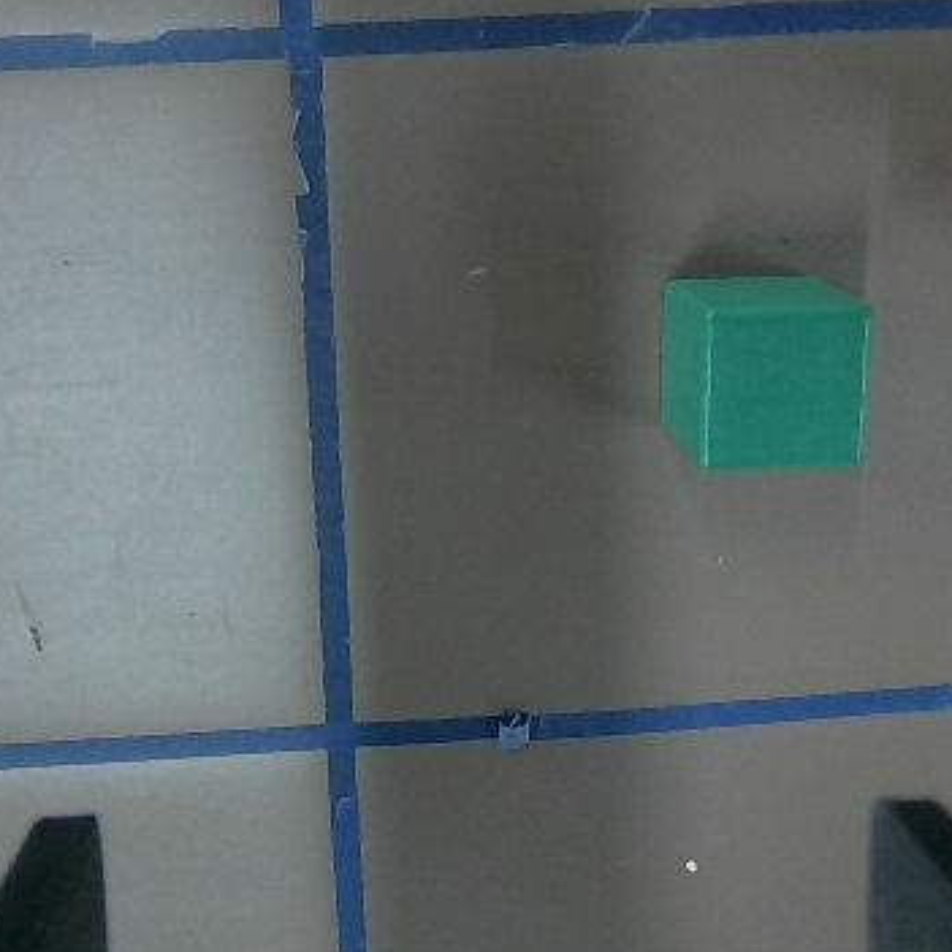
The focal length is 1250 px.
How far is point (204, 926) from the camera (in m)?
0.469
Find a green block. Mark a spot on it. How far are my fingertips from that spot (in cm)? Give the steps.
Where the fingertips would meet: pixel (475, 834), depth: about 16.0 cm
Green block: pixel (766, 353), depth: about 37.3 cm
Forward = object depth - fingertip depth = 37.3 - 16.0 = 21.3 cm
Right of the fingertips: about 10.2 cm
Down from the fingertips: about -6.5 cm
Distance = sqrt(forward^2 + right^2 + down^2) = sqrt(21.3^2 + 10.2^2 + (-6.5)^2) = 24.5 cm
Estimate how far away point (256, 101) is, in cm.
39.0
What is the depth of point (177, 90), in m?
0.388
